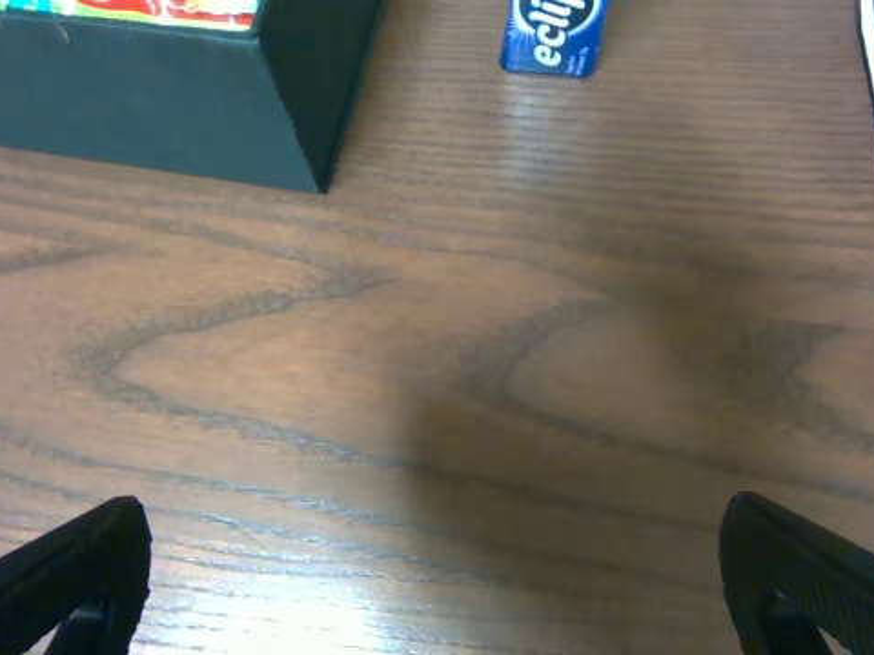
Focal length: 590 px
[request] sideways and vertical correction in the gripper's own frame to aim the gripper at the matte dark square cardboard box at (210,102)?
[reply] left by 7.0cm, up by 5.8cm
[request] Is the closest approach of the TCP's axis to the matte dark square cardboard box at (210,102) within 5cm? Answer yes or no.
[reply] no
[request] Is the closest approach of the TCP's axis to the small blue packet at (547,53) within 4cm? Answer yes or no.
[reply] no
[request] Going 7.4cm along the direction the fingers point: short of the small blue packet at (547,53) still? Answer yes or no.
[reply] yes
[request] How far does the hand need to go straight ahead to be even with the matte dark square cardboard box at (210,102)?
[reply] 12.9cm
